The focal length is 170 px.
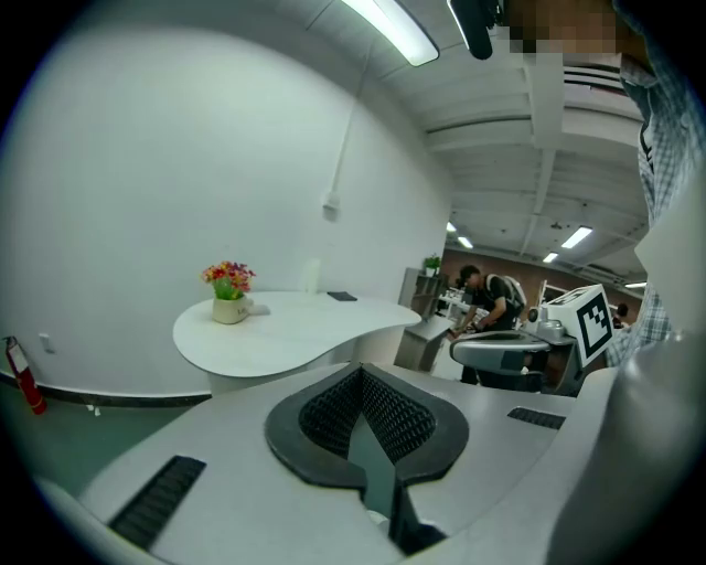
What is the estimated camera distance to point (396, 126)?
1.163 metres

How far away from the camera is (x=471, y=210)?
2.888m

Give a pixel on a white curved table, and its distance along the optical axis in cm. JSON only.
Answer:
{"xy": [288, 332], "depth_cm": 51.8}

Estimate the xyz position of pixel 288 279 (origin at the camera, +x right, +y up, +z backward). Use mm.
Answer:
(-398, 4, -934)

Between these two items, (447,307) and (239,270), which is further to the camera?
(447,307)

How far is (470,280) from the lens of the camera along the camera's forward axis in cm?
169.0

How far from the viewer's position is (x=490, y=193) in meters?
2.111

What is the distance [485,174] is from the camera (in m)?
1.762

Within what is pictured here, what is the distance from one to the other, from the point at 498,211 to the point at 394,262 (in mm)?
2723

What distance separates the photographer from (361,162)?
105.0cm

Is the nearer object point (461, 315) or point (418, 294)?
point (418, 294)

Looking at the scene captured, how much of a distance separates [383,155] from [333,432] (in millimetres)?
1559

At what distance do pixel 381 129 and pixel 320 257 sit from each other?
3.797 feet

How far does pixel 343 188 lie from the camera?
1.021 m

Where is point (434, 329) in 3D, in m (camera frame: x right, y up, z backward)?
(0.880, -0.559, -1.765)

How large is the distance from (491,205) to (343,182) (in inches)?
119.35

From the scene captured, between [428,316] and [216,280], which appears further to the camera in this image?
[428,316]

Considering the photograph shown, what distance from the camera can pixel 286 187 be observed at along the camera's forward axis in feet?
2.594
